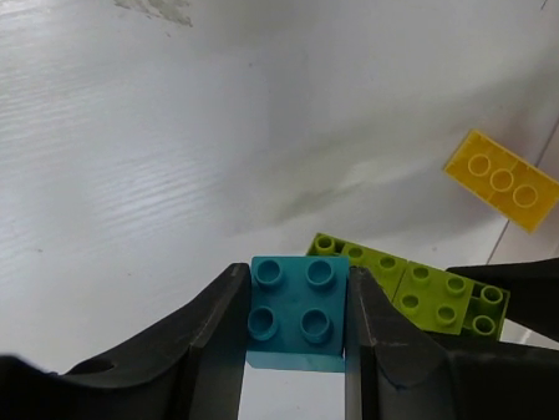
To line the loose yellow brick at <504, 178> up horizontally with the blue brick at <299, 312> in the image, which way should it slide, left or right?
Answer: left
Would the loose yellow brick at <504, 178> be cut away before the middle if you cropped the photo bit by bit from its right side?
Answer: yes
